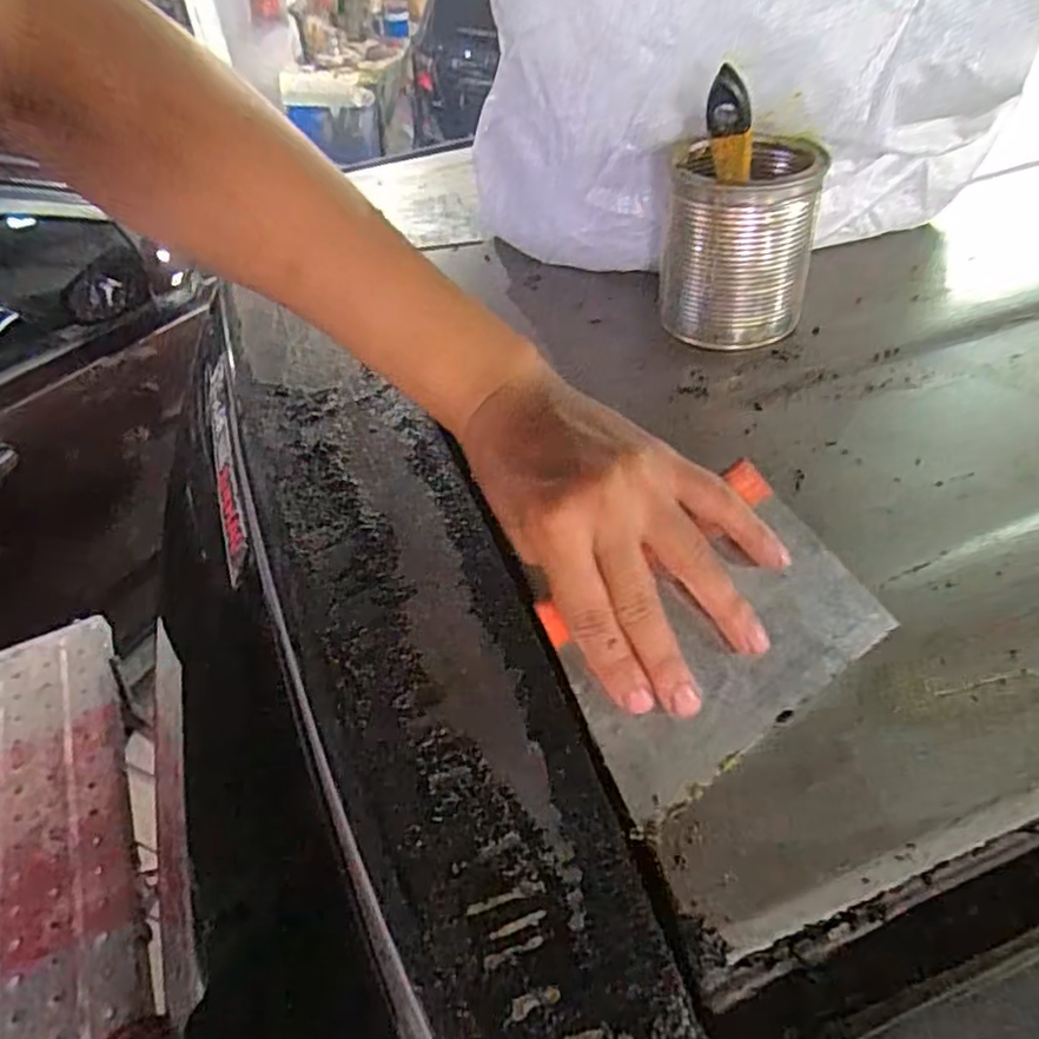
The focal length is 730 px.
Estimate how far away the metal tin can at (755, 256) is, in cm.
49.2
